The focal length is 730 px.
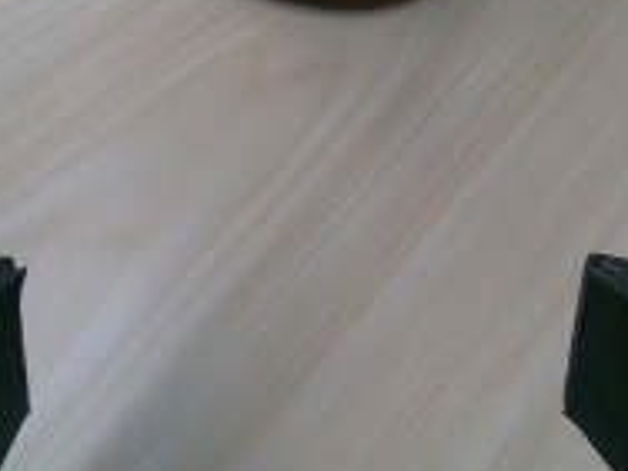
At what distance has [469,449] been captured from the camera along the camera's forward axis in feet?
0.535

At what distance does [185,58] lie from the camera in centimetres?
19.6

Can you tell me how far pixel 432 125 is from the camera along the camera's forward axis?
20.6cm

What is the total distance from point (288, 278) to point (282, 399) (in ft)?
0.096

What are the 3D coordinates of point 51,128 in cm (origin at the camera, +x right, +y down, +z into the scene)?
(-6.6, -2.7, 17.6)

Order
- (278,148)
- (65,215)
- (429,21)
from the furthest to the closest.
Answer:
1. (429,21)
2. (278,148)
3. (65,215)

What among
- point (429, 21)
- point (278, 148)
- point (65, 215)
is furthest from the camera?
point (429, 21)

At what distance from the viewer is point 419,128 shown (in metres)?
0.205

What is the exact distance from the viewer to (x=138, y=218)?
0.170 metres

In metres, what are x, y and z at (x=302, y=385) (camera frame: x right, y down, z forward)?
(-0.003, 0.033, 0.160)

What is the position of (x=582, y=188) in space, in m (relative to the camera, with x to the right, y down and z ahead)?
(0.073, -0.013, 0.208)

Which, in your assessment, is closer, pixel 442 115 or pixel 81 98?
pixel 81 98

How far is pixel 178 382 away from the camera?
154 mm

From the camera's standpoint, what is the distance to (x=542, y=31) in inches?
9.32

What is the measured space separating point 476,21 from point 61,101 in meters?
0.129

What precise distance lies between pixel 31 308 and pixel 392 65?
0.123 metres

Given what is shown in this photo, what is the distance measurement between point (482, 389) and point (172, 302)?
0.074 metres

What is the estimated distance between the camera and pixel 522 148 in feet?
0.690

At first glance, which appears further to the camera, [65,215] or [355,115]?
[355,115]

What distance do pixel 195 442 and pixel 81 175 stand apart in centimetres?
7.0

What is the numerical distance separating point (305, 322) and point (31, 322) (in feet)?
0.201

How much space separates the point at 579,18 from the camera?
0.245 m

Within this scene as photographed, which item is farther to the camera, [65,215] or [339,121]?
[339,121]
